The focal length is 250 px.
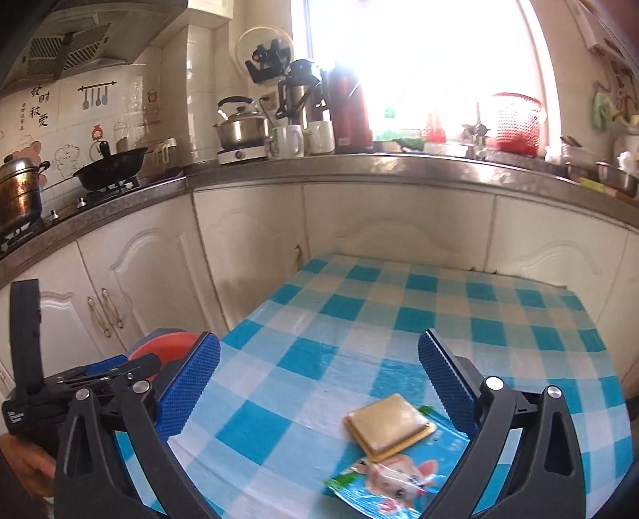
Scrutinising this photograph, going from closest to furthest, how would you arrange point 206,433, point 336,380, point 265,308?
point 206,433, point 336,380, point 265,308

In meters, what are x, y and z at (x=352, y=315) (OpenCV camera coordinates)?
(0.045, 0.073, 0.350)

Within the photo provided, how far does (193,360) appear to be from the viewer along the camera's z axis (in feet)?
0.272

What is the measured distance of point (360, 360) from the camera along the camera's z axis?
10.54 inches

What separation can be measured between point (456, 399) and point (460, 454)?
138mm

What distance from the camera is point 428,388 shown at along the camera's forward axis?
218 millimetres

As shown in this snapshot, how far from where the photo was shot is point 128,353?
40.5 centimetres

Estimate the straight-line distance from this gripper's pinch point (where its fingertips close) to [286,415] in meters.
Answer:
0.138

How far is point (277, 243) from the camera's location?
628 mm

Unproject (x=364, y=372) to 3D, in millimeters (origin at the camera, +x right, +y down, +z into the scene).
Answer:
(48, 119, 251)

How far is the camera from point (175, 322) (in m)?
0.709

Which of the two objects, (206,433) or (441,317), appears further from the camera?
(441,317)

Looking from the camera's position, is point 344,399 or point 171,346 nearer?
point 344,399

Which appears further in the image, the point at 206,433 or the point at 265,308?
the point at 265,308

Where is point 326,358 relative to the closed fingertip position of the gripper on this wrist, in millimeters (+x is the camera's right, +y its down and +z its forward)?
(5, 74, 147)

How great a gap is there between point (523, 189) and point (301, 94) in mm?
787

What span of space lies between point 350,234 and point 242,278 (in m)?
0.407

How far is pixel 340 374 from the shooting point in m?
0.251

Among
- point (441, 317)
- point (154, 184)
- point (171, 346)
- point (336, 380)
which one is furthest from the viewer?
point (154, 184)

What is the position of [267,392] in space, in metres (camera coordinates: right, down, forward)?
(-0.057, 0.135, 0.231)

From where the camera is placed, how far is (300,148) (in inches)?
23.99

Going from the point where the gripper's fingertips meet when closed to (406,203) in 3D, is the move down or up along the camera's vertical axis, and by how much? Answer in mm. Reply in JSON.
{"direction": "up", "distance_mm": 155}

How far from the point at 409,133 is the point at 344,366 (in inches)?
37.86

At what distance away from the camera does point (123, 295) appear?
52.8 cm

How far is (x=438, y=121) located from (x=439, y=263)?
2.274 ft

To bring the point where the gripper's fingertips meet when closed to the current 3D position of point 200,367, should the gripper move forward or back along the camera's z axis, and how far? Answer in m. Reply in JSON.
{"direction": "back", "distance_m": 0.041}

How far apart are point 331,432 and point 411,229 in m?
0.394
